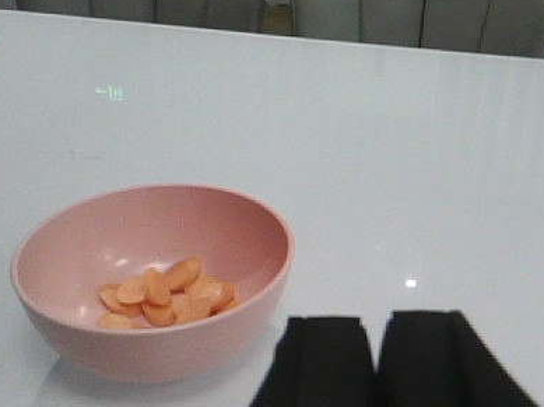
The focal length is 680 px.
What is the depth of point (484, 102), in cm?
74.5
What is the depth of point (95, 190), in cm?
52.1
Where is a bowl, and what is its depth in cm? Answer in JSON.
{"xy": [122, 232], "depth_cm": 40.9}
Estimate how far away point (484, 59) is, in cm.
88.7
